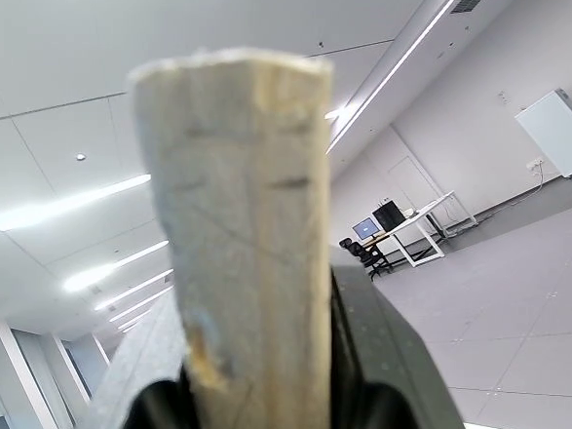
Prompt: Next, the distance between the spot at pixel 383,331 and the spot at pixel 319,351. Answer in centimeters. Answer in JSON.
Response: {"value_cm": 1.4}

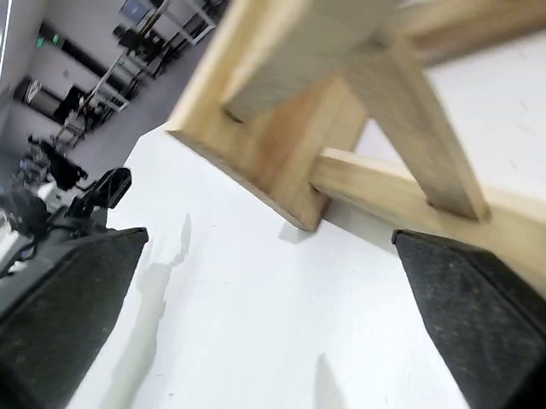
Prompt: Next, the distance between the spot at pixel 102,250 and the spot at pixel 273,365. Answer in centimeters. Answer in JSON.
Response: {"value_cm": 15.8}

